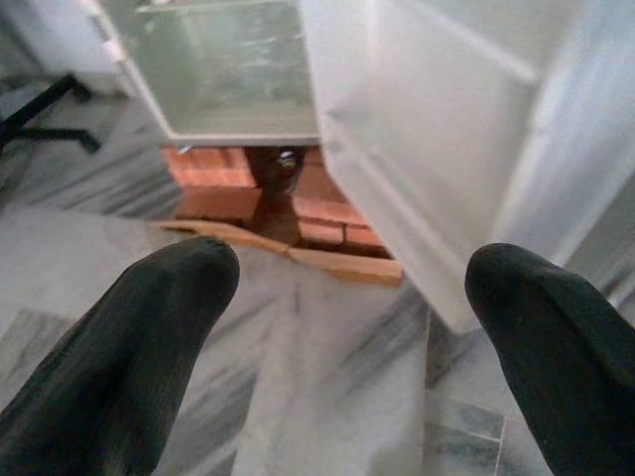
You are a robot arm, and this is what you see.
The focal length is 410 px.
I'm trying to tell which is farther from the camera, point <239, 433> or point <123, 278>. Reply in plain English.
Between point <123, 278> and point <239, 433>, the one that lies farther from the camera is point <239, 433>.

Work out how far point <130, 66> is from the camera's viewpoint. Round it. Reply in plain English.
Along the camera's viewing axis, point <130, 66> is 0.69 m out.

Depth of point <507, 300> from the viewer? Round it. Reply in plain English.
The distance from the camera to point <507, 300> is 0.09 m.

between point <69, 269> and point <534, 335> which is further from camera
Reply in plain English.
Of point <69, 269> and point <534, 335>, the more distant from the viewpoint is point <69, 269>.

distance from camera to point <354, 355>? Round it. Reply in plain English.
The scene depth at point <354, 355> is 0.77 m.

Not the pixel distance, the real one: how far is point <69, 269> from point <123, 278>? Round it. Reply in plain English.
The real-world distance between point <69, 269> and point <123, 278> is approximately 1.05 m.

